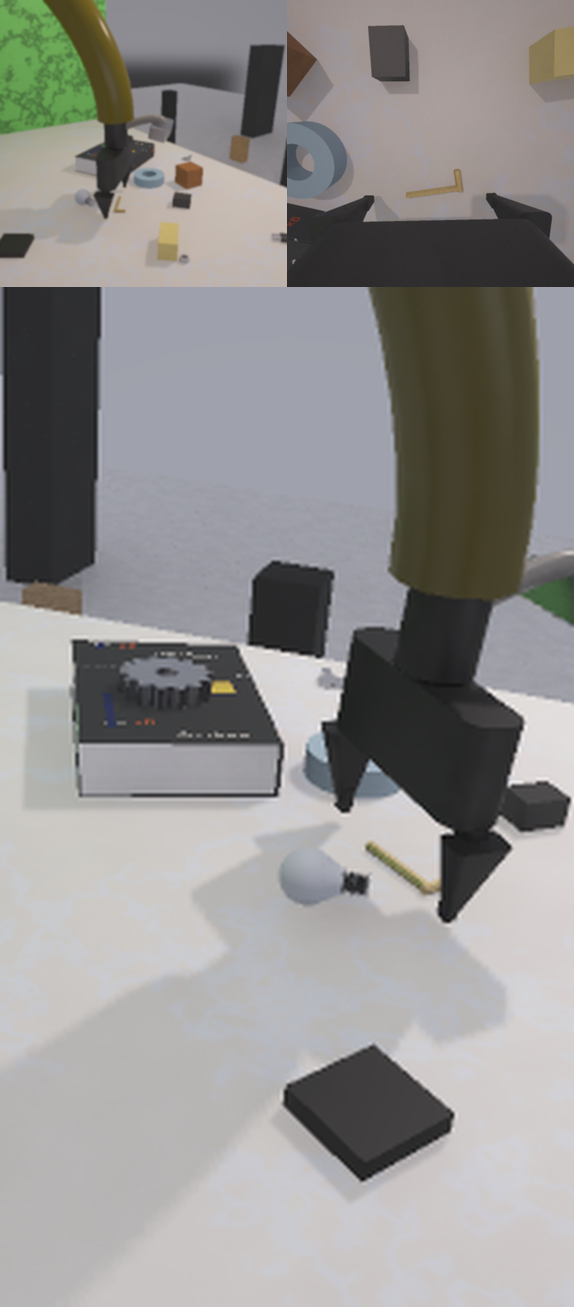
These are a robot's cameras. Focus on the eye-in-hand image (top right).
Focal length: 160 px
> Which object, the block @ 389,53 or the hex key @ 440,190, has more distance to the camera?
It would be the hex key.
> Now find how far pixel 399,135 is from the block @ 389,53. Roughly is fine.
0.06 m
> What's the camera's distance to pixel 310,25? Roughly is fine.
The camera is 0.13 m from pixel 310,25.
> How far off is pixel 475,207 from whoever took this picture? Roughly is fine.
Approximately 0.15 m.
